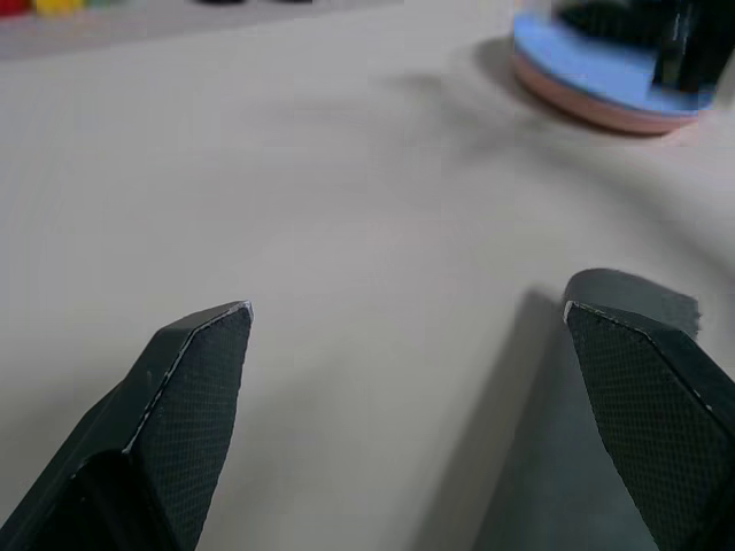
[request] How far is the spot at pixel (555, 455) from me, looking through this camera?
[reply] It's about 15 cm away.
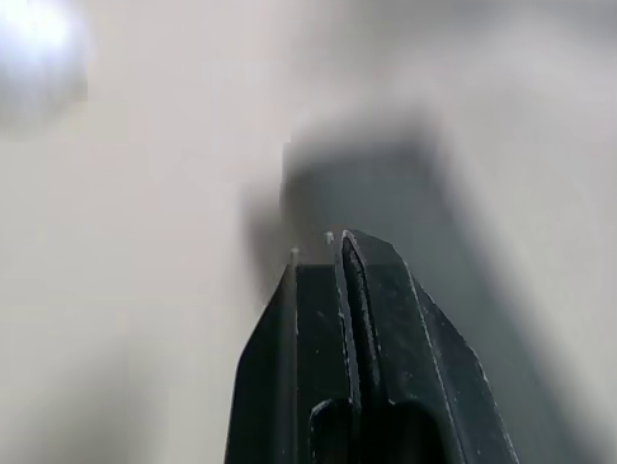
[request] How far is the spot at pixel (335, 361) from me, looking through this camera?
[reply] It's about 6 cm away.
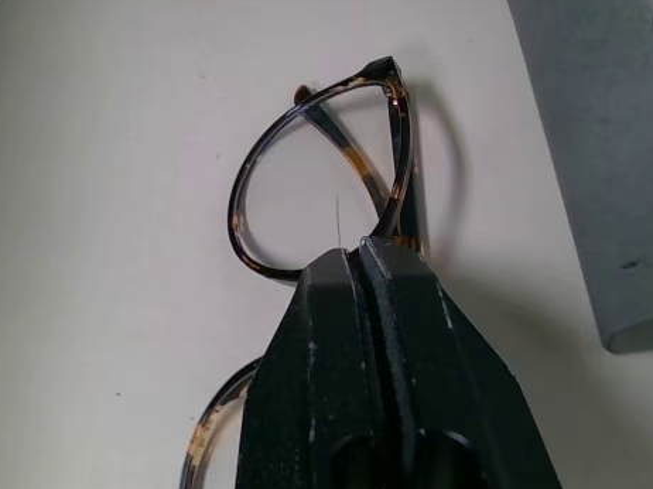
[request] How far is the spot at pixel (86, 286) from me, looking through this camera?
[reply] It's about 14 cm away.
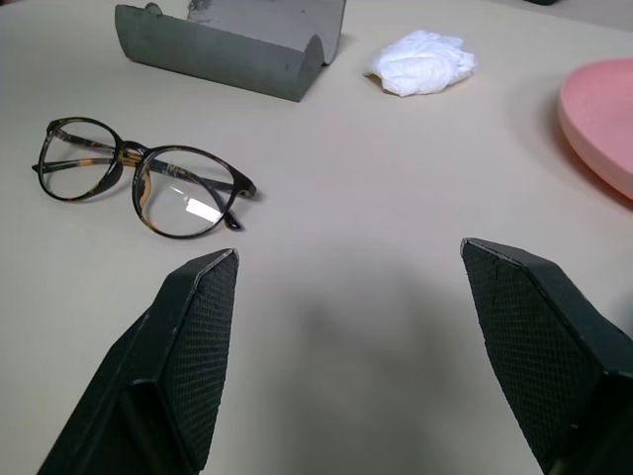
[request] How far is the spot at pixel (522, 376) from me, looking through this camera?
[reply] It's about 7 cm away.
